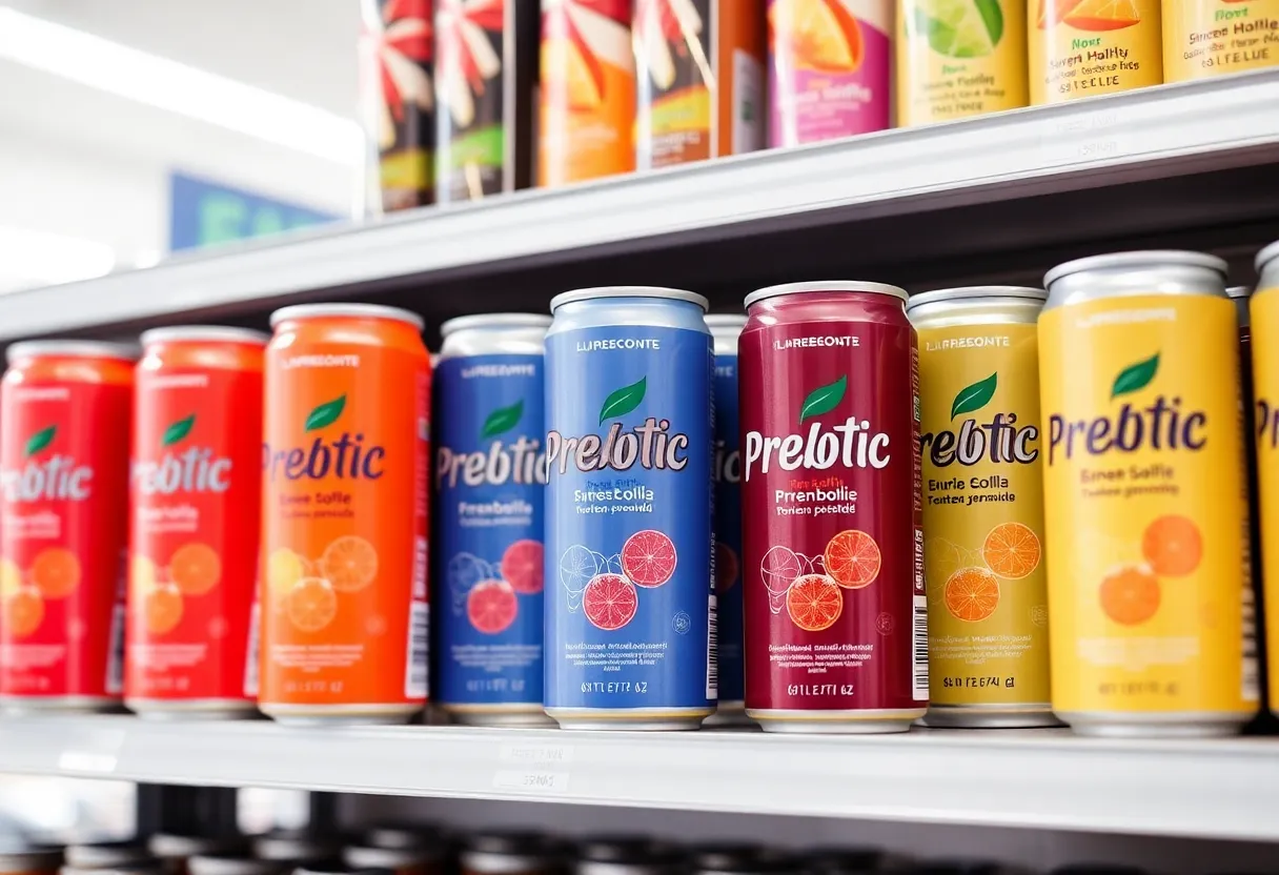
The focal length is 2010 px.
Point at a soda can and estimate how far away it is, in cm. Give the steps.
Position in the image: (1146, 497)
Edge pixels: (1135, 252), (1158, 736)
Span in the image = √((1158 - 1135)² + (736 - 252)²) = 485 px
True span ≈ 15.3 cm
Depth = focal length · true span / span in the image = 2010 · 15.3 / 485 = 63.4 cm
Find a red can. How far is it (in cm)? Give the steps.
Position in the image: (830, 509)
Edge pixels: (827, 283), (838, 732)
Span in the image = √((838 - 827)² + (732 - 283)²) = 449 px
True span ≈ 15.1 cm
Depth = focal length · true span / span in the image = 2010 · 15.1 / 449 = 67.6 cm
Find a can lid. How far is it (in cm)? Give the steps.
Position in the image: (1137, 261)
Edge pixels: (1043, 276), (1223, 259)
Span in the image = √((1223 - 1043)² + (276 - 259)²) = 181 px
True span ≈ 5.7 cm
Depth = focal length · true span / span in the image = 2010 · 5.7 / 181 = 63.3 cm
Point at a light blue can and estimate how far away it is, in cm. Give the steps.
Position in the image: (629, 513)
Edge pixels: (629, 287), (629, 728)
Span in the image = 728 - 287 = 441 px
True span ≈ 15.3 cm
Depth = focal length · true span / span in the image = 2010 · 15.3 / 441 = 69.7 cm
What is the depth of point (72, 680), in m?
0.821
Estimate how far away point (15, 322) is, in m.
0.875
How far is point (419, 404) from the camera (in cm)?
76.8
